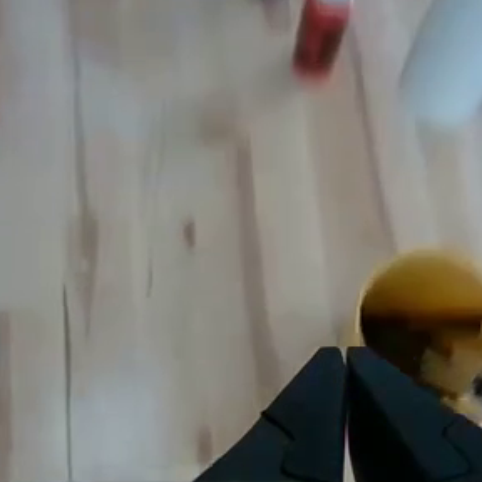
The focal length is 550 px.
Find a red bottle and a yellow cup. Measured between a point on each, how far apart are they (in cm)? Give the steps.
Red bottle: pixel (327, 9), depth ~ 35.1 cm
Yellow cup: pixel (430, 285), depth ~ 31.4 cm
Difference in the image plane ~ 18.7 cm
Depth difference = 35.1 - 31.4 = 3.7 cm
Distance = sqrt(difference in the image plane**2 + depth difference**2) = sqrt(18.7**2 + 3.7**2) = 19.1 cm
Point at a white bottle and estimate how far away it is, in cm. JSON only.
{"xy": [479, 17], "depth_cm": 28.7}
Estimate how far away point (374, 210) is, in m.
0.41
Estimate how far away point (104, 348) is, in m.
0.35
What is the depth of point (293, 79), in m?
0.42
